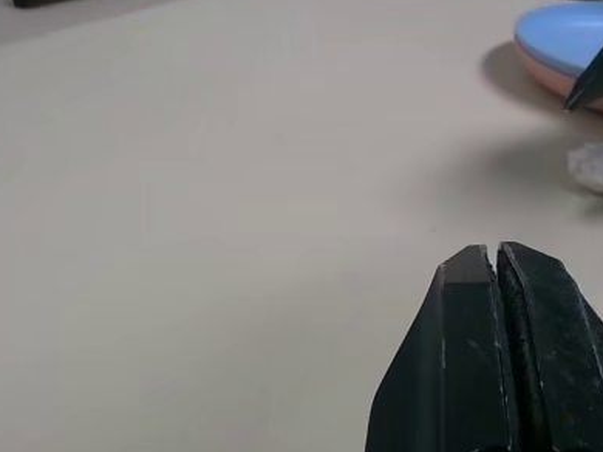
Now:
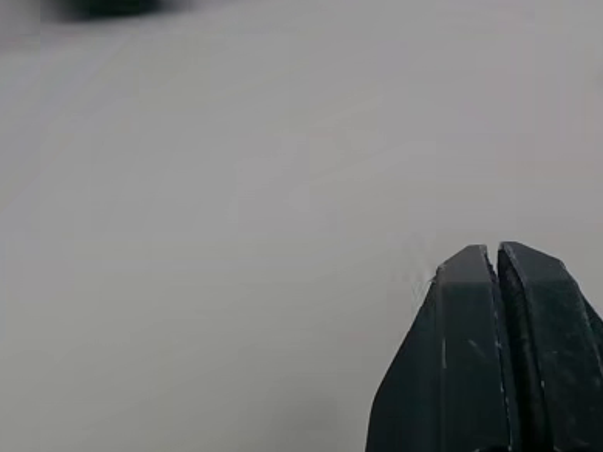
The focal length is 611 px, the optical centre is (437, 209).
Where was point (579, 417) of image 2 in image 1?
on the gripper
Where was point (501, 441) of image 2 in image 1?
on the gripper
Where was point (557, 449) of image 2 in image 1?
on the gripper
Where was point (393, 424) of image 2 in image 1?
on the gripper
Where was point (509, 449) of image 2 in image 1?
on the gripper
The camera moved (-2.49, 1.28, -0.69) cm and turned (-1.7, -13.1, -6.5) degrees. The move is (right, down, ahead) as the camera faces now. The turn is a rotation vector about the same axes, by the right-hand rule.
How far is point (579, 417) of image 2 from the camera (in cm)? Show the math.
Match in image 1: it moves with the camera, so can't triangulate
Depth ≈ 6.1 cm
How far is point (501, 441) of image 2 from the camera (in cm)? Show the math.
Match in image 1: it moves with the camera, so can't triangulate
Depth ≈ 5.8 cm
